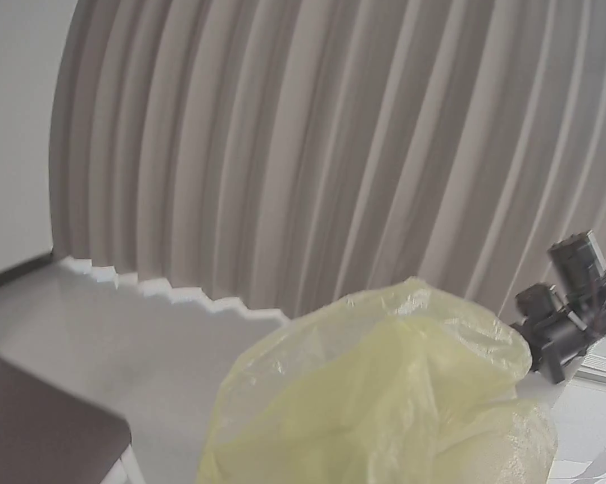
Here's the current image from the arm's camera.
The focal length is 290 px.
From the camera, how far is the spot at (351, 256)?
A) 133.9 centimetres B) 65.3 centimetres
A) 133.9 centimetres

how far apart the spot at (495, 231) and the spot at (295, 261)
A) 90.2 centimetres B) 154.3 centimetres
A) 90.2 centimetres

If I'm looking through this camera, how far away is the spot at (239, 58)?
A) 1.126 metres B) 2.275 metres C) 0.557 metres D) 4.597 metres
A) 1.126 metres

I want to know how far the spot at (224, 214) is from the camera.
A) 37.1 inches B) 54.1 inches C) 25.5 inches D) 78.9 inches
B) 54.1 inches

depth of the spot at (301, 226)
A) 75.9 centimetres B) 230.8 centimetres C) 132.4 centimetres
C) 132.4 centimetres

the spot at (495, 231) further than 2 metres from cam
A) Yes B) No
B) No

